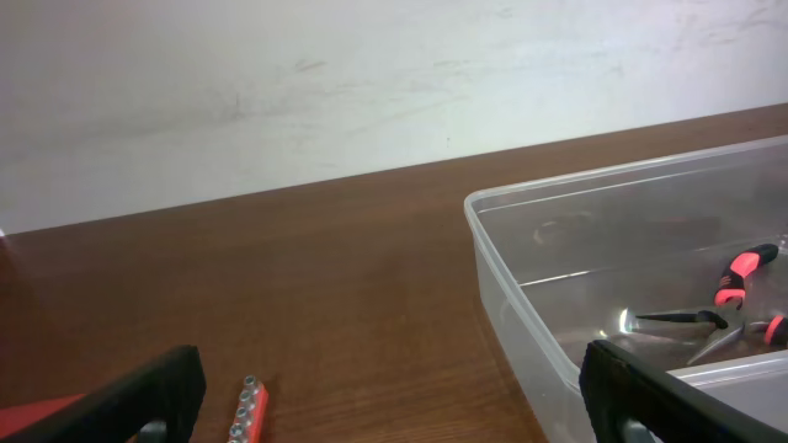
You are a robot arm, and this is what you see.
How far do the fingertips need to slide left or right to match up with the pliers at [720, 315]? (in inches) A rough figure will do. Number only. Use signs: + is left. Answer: -9
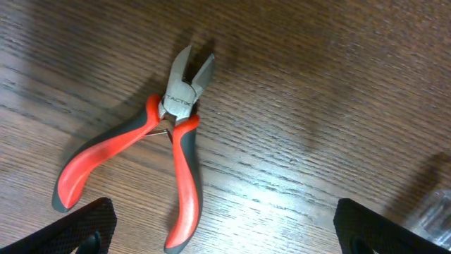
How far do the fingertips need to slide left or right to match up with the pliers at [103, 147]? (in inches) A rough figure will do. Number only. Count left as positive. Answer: 2
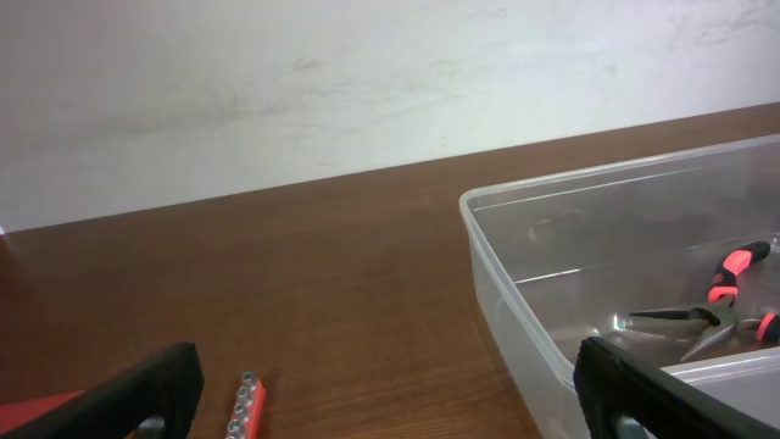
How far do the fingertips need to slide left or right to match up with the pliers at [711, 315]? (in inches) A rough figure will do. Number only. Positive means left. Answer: -9
